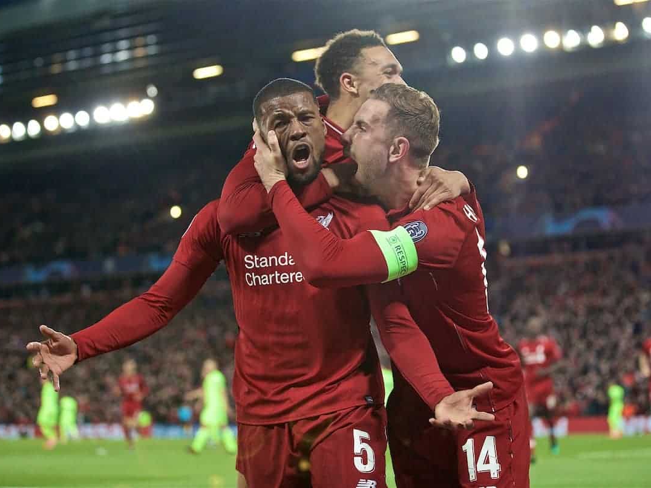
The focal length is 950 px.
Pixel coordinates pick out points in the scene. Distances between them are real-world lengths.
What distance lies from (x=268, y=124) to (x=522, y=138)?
25.7 meters

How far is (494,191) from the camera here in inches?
1077

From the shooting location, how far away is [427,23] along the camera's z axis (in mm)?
23159

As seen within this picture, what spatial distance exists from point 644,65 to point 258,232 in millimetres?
22650

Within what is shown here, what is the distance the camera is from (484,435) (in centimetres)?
400

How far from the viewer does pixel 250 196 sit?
355 centimetres

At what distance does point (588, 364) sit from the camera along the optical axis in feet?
68.9

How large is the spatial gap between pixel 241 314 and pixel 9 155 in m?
31.2

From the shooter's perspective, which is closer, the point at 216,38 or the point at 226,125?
the point at 216,38

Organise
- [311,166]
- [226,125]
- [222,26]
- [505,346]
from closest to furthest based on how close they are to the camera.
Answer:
[311,166], [505,346], [222,26], [226,125]

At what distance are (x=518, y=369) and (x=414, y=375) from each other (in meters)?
0.83

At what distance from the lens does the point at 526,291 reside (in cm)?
2536

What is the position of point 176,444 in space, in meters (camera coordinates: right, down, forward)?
(-3.44, 4.62, 22.07)

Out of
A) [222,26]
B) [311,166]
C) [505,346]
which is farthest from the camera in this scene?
[222,26]

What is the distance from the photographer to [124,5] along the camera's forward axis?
79.4 feet

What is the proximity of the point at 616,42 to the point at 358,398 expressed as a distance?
21.1 metres

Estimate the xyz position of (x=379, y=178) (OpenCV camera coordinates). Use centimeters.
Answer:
(22, -26, 380)

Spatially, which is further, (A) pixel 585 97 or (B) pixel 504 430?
(A) pixel 585 97

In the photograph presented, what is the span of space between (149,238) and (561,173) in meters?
13.9

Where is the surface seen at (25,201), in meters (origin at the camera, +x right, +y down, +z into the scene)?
(-11.28, -1.59, 36.08)

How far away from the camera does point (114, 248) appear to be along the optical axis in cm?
3334

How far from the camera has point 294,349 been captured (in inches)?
144
